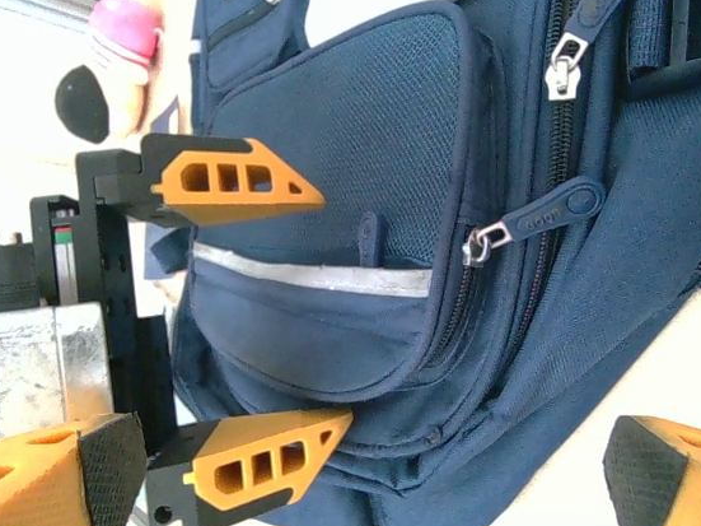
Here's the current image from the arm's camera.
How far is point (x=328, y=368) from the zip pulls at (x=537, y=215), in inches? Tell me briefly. The actual distance between point (x=328, y=368) and the zip pulls at (x=537, y=215) is close to 3.8 inches.
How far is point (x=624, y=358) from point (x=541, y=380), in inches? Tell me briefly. The actual distance between point (x=624, y=358) and point (x=541, y=380) is close to 1.4 inches.
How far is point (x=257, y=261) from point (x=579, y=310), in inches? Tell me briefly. The actual distance between point (x=257, y=261) and point (x=579, y=310) is close to 5.5 inches.
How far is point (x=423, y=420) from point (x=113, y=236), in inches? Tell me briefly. The actual distance between point (x=423, y=420) and point (x=113, y=236) is close to 4.7 inches.
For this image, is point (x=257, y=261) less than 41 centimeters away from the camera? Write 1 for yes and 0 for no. 1
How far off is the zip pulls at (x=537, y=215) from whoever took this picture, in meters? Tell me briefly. Looking through the camera, the zip pulls at (x=537, y=215) is about 0.145 meters away.
